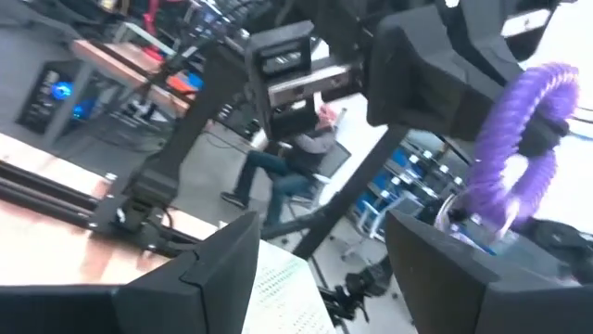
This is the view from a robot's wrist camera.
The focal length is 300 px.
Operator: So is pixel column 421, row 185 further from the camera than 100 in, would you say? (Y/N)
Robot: Y
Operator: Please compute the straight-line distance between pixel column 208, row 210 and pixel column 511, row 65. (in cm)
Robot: 262.2
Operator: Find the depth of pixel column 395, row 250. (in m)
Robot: 0.097
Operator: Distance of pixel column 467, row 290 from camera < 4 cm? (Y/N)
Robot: N
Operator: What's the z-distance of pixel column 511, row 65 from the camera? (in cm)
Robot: 13.0
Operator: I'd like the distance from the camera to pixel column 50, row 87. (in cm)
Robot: 199.5
